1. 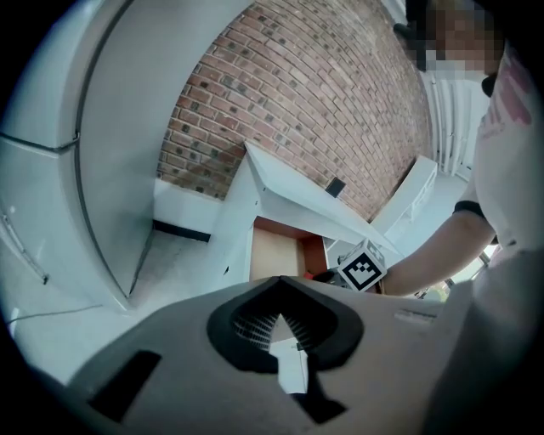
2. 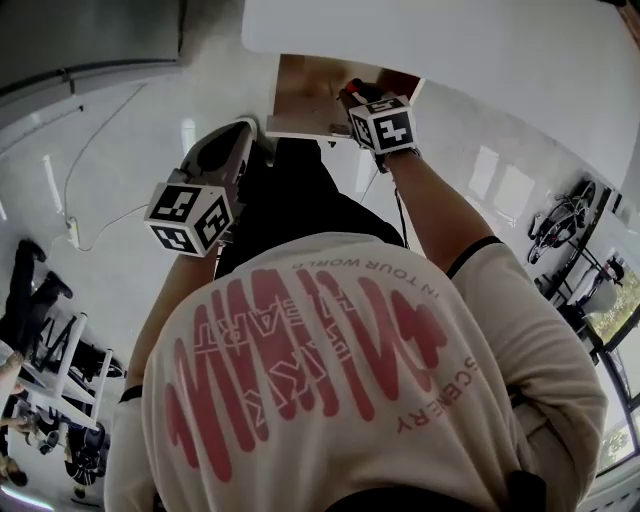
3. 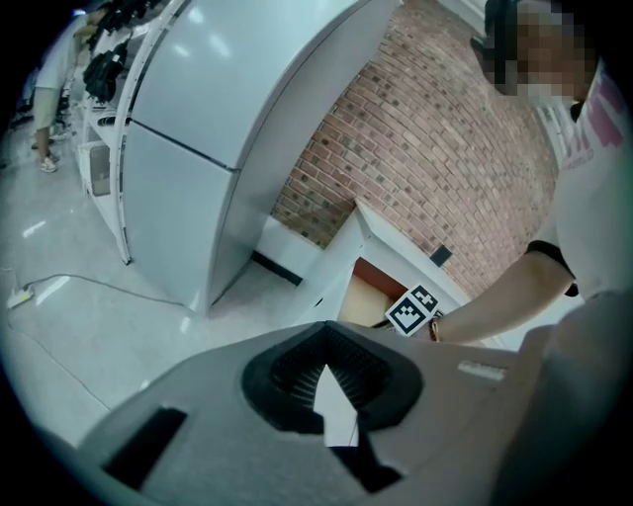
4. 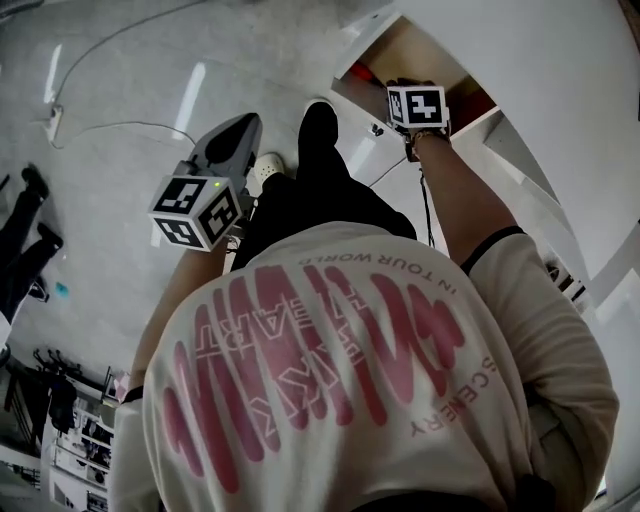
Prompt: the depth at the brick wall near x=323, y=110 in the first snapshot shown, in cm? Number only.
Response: 62.7

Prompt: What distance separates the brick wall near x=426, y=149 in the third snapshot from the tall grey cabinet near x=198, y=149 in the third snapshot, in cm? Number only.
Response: 103.7

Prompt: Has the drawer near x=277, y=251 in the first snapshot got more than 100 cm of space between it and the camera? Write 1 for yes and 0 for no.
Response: 0

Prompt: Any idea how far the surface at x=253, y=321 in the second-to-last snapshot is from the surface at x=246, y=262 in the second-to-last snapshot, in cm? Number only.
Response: 43.5

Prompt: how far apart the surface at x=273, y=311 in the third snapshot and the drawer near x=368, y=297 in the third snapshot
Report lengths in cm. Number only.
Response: 58.2

